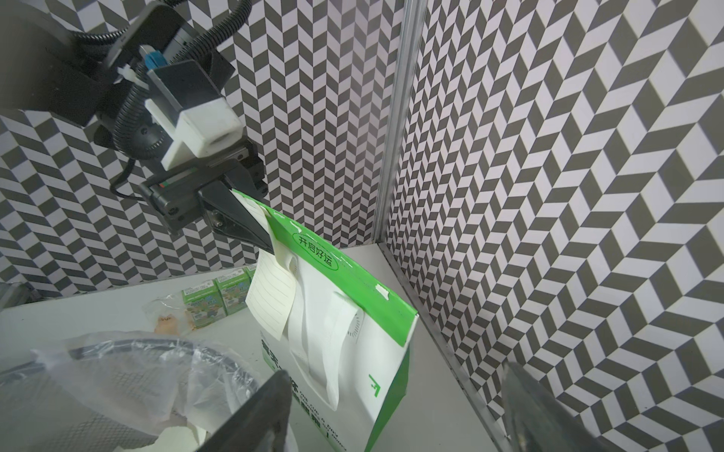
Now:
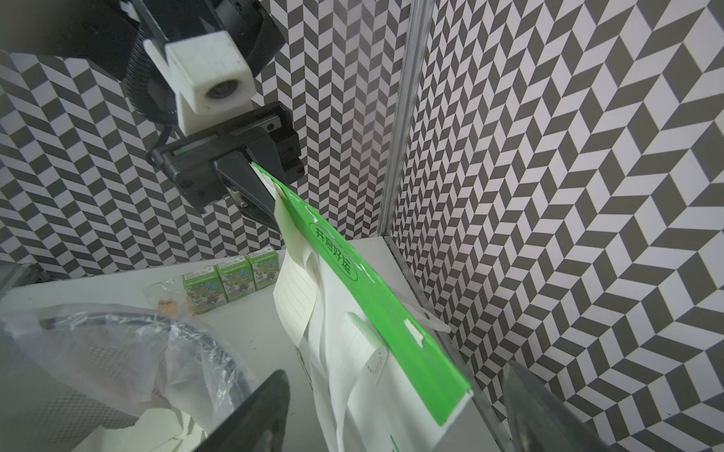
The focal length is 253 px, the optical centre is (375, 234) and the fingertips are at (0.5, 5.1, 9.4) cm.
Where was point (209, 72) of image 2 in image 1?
[214, 129]
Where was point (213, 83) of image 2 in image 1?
[217, 136]
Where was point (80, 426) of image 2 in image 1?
[99, 448]
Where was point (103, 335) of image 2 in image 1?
[128, 360]
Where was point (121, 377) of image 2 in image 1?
[141, 399]
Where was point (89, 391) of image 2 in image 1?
[113, 414]
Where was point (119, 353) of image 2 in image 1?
[141, 377]
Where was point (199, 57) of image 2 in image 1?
[206, 118]
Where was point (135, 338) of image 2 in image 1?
[158, 363]
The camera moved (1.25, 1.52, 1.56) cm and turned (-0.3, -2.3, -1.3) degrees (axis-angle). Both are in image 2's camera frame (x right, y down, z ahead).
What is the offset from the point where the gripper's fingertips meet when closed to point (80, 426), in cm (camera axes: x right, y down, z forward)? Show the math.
In image 1: (99, 448)
Lens distortion: small
Without the rotation = (99, 448) rotated by (0.3, 2.3, 1.3) degrees = (117, 431)
Disparity in x = 117 - 80 = 37 px
Pixels from centre = 117 - 375 = -258 px
Depth = (focal length * move right - pixels from centre * move ahead) / disparity = (253 * 1.25 - (-258) * 1.56) / 37 = (316.25 - (-402.48)) / 37 = 718.73 / 37 = 19.4 cm
Right of the camera: about -22.8 cm
Down from the camera: about 13.7 cm
Offset = (right, down, depth) - fingertips = (-22.8, 13.7, 19.4) - (0.5, 5.1, 9.4) = (-23.3, 8.6, 10.0) cm
If I closed now, would that point be between the fingertips? no
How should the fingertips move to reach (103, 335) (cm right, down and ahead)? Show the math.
In image 1: (128, 360)
Lens distortion: small
Without the rotation = (128, 360) rotated by (0.3, 2.3, 1.3) degrees = (145, 348)
Disparity in x = 145 - 103 = 42 px
Pixels from centre = 145 - 375 = -230 px
Depth = (focal length * move right - pixels from centre * move ahead) / disparity = (253 * 1.25 - (-230) * 1.56) / 42 = (316.25 - (-358.8)) / 42 = 675.05 / 42 = 16.1 cm
Right of the camera: about -17.4 cm
Down from the camera: about 6.0 cm
Offset = (right, down, depth) - fingertips = (-17.4, 6.0, 16.1) - (0.5, 5.1, 9.4) = (-17.9, 0.9, 6.7) cm
If I closed now, would that point be between the fingertips? no
